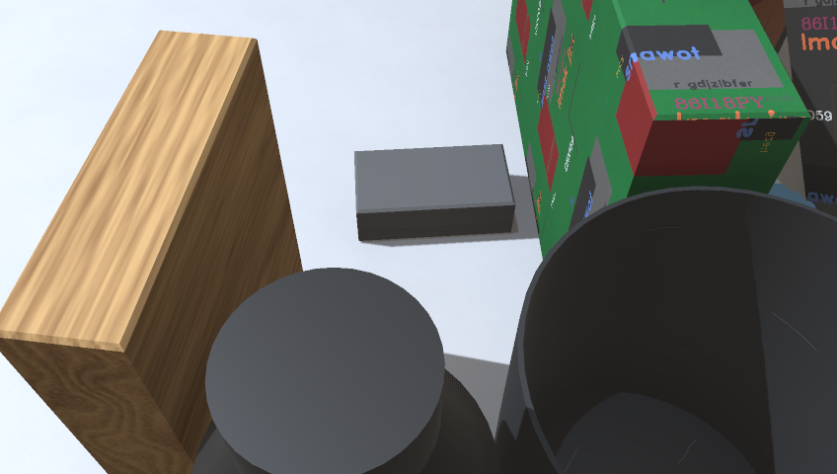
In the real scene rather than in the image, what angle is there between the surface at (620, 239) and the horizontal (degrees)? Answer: 90
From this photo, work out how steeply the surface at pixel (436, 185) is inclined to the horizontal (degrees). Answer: 0
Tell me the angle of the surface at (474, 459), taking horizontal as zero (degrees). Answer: 62
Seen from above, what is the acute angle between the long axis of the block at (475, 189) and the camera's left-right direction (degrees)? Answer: 4
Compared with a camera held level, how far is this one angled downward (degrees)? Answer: 52
